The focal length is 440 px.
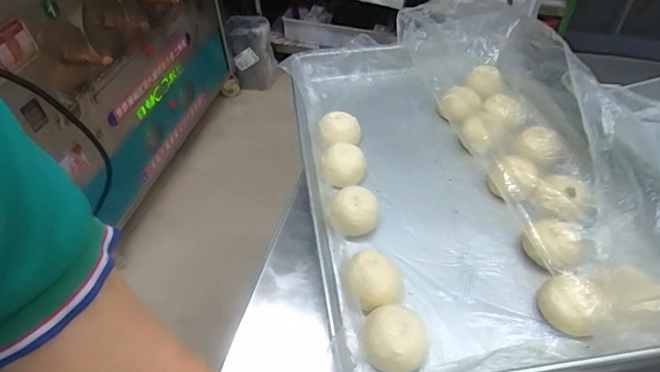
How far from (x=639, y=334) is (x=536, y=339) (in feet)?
0.314

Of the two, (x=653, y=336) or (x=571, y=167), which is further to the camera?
(x=571, y=167)

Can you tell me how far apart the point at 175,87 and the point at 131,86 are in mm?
317

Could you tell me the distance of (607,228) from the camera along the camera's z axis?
0.473 meters

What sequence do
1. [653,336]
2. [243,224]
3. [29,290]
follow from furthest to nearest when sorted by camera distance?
[243,224], [653,336], [29,290]

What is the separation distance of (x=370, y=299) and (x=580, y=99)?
1.283 ft

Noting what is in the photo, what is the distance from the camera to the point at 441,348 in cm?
47.2

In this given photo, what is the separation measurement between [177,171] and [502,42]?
1.629 metres

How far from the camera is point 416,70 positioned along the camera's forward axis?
0.814m

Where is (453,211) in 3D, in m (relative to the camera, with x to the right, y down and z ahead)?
(0.171, 0.036, 0.607)

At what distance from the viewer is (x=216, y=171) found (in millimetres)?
1971

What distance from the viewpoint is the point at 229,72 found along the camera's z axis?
7.883 feet

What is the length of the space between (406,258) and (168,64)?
159.6cm

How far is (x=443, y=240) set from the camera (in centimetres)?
57.3

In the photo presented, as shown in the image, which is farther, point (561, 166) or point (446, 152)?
point (446, 152)

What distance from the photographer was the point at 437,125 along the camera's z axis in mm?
733

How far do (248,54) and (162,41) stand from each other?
28.09 inches

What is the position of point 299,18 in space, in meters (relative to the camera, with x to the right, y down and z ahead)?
(-0.181, -0.986, 2.570)

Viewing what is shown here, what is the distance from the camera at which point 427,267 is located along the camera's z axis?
546 mm

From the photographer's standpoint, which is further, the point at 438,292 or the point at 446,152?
the point at 446,152

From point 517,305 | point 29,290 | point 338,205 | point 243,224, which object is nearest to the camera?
point 29,290

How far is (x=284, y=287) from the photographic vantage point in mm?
532

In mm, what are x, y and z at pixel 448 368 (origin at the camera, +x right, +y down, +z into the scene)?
(122, 189, 454)
